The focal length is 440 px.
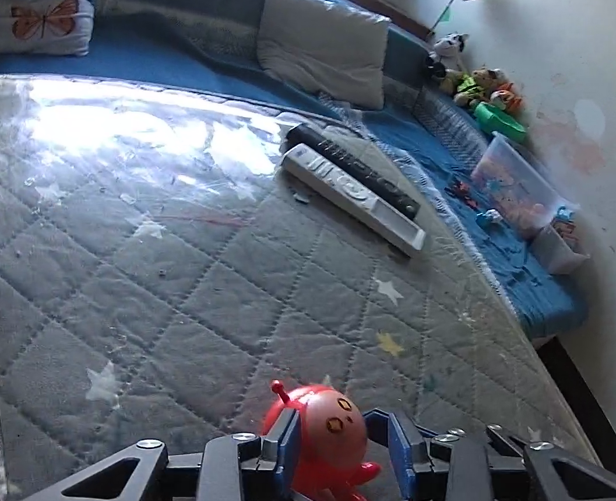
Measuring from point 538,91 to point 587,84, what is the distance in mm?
252

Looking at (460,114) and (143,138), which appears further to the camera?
(460,114)

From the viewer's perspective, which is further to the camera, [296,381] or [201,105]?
[201,105]

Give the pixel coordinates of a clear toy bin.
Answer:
(517, 184)

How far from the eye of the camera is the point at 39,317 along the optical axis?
7.49 inches

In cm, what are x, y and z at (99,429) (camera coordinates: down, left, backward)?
(7.6, 9.6, -16.7)

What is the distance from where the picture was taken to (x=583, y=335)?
155.1 cm

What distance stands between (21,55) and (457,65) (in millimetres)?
1954

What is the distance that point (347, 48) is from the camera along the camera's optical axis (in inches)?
64.86

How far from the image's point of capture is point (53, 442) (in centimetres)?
15.2

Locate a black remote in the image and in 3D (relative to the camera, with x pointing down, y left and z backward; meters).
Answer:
[360,163], at (-0.095, -0.055, -0.462)

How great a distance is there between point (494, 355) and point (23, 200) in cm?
39.7

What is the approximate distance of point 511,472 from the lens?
83mm

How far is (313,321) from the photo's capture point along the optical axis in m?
0.28

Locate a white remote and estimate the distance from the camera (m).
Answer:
(354, 195), 0.406 m

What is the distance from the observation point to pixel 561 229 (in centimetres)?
151.2

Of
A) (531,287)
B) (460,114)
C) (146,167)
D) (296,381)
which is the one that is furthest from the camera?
(460,114)

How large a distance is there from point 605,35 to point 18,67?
2.20m

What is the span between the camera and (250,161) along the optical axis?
15.50 inches

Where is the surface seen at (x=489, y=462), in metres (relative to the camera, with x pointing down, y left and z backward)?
(0.049, -0.042, -0.086)
